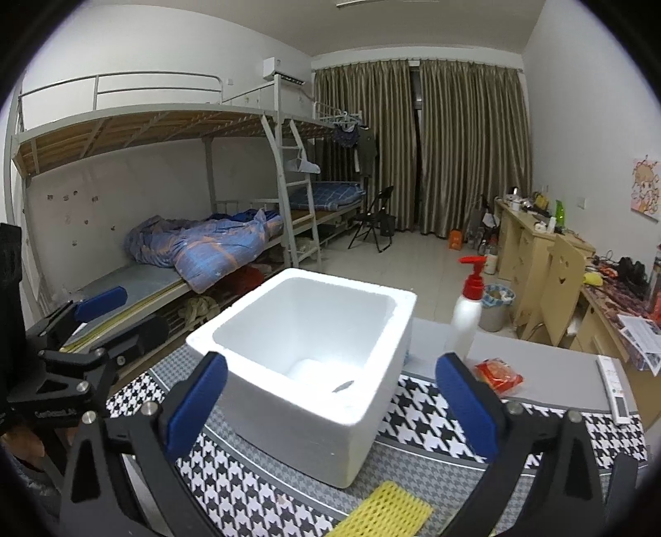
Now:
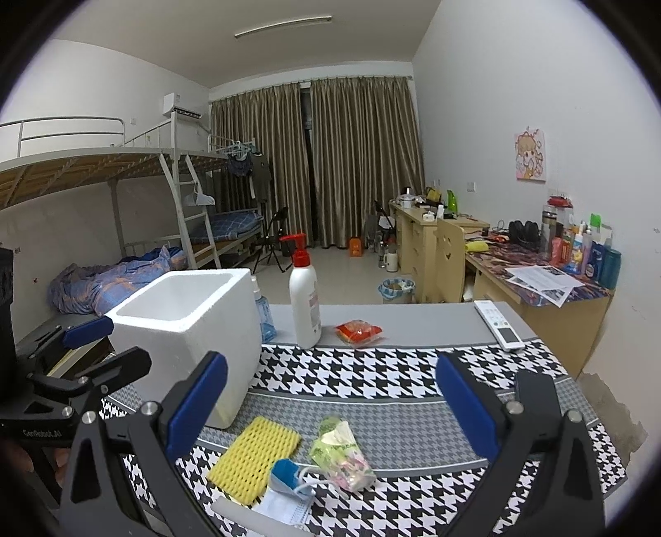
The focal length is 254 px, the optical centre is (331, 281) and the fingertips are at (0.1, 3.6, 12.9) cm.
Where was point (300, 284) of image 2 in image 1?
[470, 320]
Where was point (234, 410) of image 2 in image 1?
[358, 465]
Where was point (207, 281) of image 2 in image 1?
[348, 296]
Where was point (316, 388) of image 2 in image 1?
[452, 446]
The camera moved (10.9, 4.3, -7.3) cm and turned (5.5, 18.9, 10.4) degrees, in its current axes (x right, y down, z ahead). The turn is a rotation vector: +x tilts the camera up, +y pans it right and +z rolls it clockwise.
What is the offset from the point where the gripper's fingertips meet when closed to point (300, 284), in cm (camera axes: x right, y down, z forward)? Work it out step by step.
Same point in image 1: (470, 320)
Lens distortion: too large to triangulate
Depth ≈ 33.8 cm
Right of the camera = (x − centre x) × depth ÷ focal length = (300 − 331) × 33.8 ÷ 254 = -4.1 cm
Down from the camera = (y − centre y) × depth ÷ focal length = (284 − 281) × 33.8 ÷ 254 = 0.4 cm
From the fingertips = (right, down, depth) − fingertips = (-4.1, 0.4, 33.8) − (0.1, 3.6, 12.9) = (-4.2, -3.2, 20.9) cm
Between the fingers? no
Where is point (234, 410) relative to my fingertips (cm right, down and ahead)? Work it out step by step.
Same point in image 1: (358, 465)
Lens distortion: too large to triangulate
Depth ≈ 24.8 cm
Right of the camera ≈ -11.0 cm
Down from the camera ≈ 14.7 cm
From the fingertips = (right, down, depth) − fingertips = (-11.0, 14.7, 24.8) − (0.1, 3.6, 12.9) = (-11.1, 11.1, 11.9) cm
Between the fingers? no
